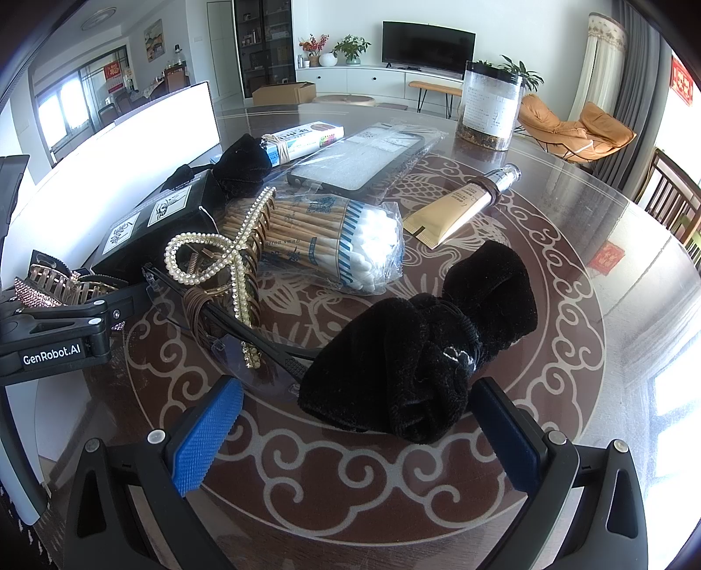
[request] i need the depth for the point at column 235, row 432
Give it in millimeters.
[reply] 101
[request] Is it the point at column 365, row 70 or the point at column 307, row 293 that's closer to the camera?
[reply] point at column 307, row 293
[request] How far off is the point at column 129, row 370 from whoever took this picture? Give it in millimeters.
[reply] 114
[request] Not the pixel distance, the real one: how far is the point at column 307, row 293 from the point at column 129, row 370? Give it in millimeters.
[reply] 122
